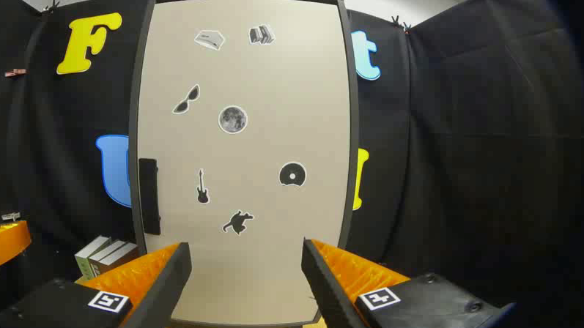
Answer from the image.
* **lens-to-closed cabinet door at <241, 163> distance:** 36 centimetres
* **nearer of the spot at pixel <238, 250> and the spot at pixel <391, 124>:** The spot at pixel <238, 250>
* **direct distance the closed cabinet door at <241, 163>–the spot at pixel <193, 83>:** 17 centimetres
